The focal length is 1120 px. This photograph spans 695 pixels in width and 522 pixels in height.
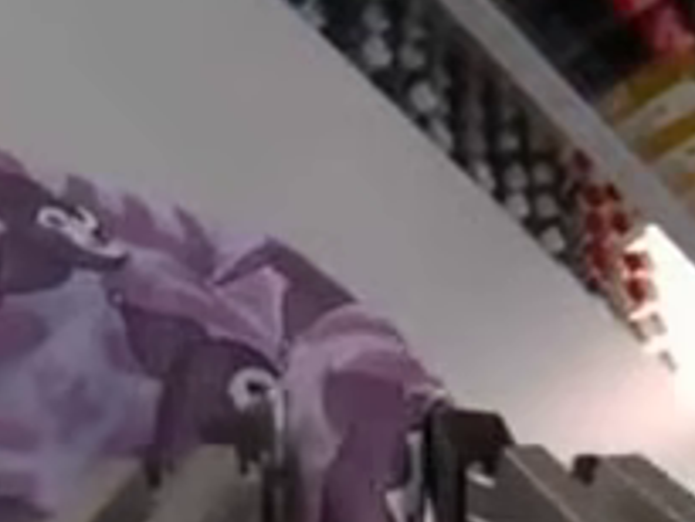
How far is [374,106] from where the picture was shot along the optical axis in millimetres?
595

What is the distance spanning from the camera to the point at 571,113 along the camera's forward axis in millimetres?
1251

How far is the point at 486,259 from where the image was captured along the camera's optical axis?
2.026ft

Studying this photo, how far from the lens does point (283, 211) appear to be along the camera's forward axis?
0.466 meters

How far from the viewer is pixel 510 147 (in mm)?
1451

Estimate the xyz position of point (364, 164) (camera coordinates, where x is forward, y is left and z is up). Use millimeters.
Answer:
(554, -8, 48)

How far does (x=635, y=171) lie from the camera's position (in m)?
1.306

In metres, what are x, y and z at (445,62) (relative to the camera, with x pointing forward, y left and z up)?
(1.419, -0.123, 0.253)

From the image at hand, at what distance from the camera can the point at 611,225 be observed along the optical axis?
60.42 inches

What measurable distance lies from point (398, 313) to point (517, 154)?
38.96 inches

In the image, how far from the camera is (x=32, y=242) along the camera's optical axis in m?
0.322

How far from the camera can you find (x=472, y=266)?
23.71 inches

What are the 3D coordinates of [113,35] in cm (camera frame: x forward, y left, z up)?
(42.6, 9.2, 8.8)
